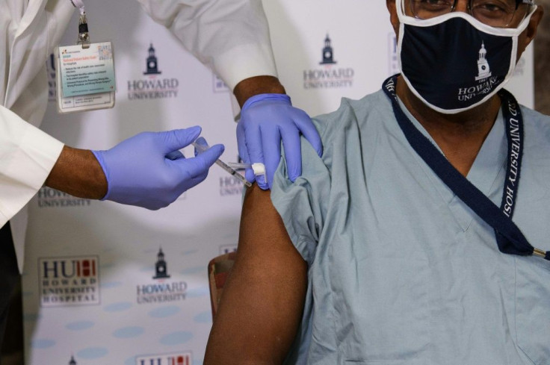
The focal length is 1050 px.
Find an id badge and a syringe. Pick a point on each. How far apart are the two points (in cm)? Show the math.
Id badge: at (85, 72), depth: about 147.7 cm
Syringe: at (220, 162), depth: about 138.1 cm
Gap across the image: about 23.4 cm
Depth gap = 147.7 - 138.1 = 9.6 cm
Distance = sqrt(gap across the image^2 + depth gap^2) = sqrt(23.4^2 + 9.6^2) = 25.3 cm
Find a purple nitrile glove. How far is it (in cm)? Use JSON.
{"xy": [155, 167], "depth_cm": 137.0}
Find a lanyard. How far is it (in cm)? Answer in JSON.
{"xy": [465, 186], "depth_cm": 128.8}
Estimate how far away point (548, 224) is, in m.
1.285
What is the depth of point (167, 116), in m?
1.824
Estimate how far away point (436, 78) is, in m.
1.296
